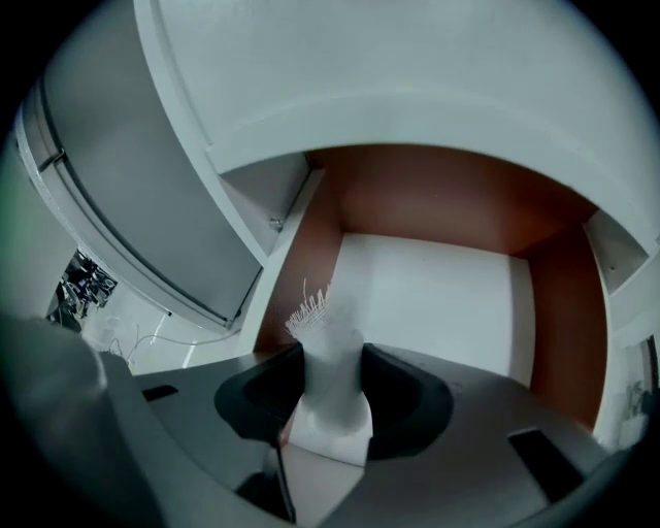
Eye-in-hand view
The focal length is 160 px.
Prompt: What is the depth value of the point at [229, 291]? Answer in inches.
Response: Approx. 18.8 inches.

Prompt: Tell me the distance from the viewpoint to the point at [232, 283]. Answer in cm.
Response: Approx. 48.7 centimeters.

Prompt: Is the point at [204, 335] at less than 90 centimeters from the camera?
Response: Yes.

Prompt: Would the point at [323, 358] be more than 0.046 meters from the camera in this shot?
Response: Yes.

